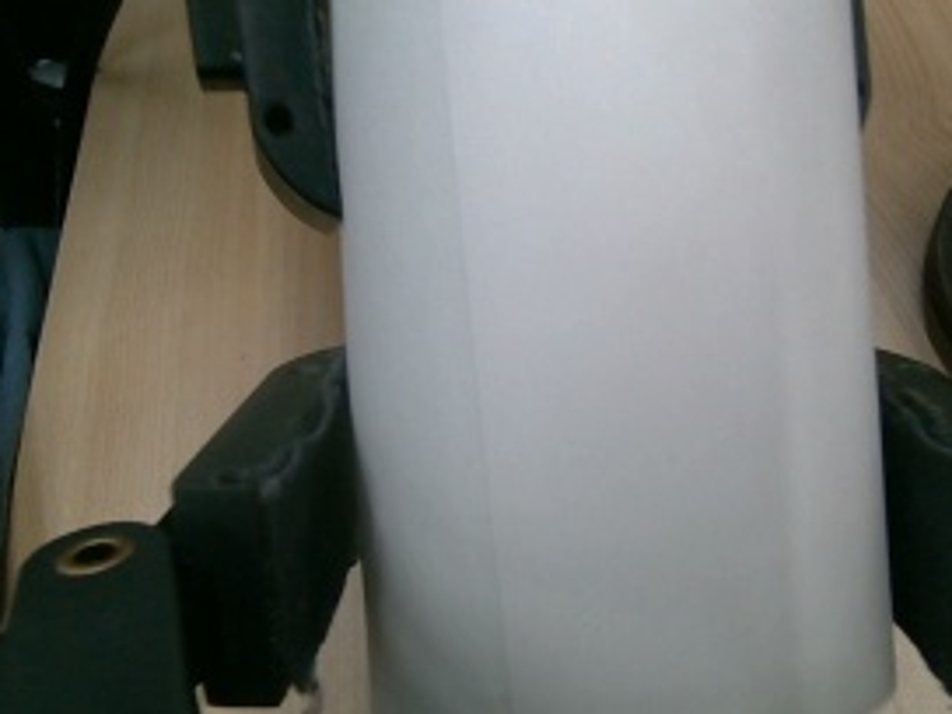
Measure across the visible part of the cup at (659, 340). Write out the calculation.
True size ≈ 5.5 cm
Endpoints: (347, 360), (871, 327)
Apparent size = √((871 - 347)² + (360 - 327)²) = 525 px
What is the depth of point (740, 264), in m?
0.070
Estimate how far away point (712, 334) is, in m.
0.069
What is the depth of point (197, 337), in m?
0.248
